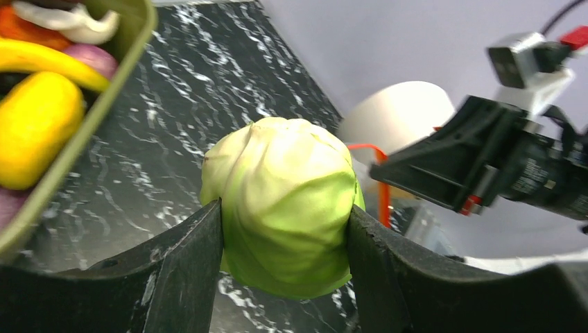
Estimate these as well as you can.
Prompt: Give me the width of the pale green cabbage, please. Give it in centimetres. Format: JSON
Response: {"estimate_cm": 6.5}

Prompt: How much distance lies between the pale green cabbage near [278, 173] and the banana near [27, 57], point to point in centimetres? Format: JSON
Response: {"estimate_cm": 33.6}

